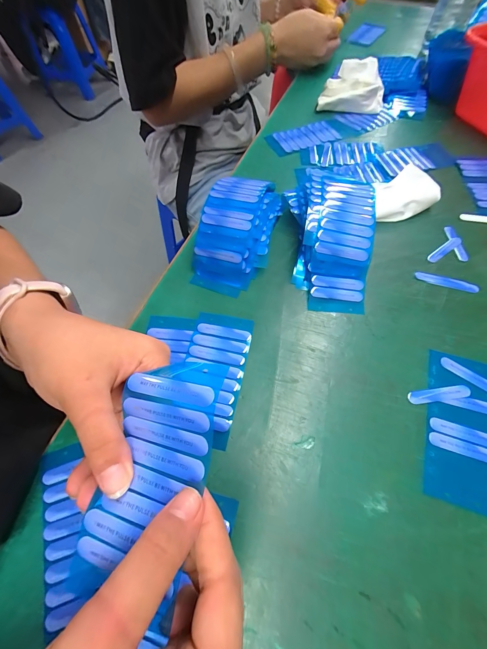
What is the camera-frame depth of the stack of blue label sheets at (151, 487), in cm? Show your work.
Edges: (216, 364), (139, 648)
Actual size across the line of sight ≈ 14.7 cm
Size in the image = √((216 − 139)² + (648 − 364)²) = 294 px
Focal length ≈ 280 px
Depth = focal length × actual size / size in the image = 280 × 14.7 / 294 = 14.0 cm
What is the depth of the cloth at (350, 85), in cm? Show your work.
Edges: (318, 98), (383, 98)
Actual size across the line of sight ≈ 10.1 cm
Size in the image = 383 − 318 = 65 px
Depth = focal length × actual size / size in the image = 280 × 10.1 / 65 = 43.5 cm
